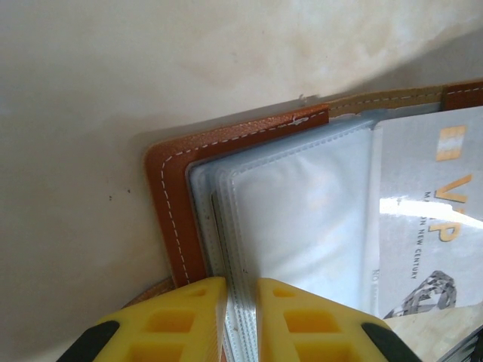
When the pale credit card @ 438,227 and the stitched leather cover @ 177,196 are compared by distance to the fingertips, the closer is the stitched leather cover.
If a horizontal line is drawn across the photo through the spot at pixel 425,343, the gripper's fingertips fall above it.
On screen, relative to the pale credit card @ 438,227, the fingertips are lower.
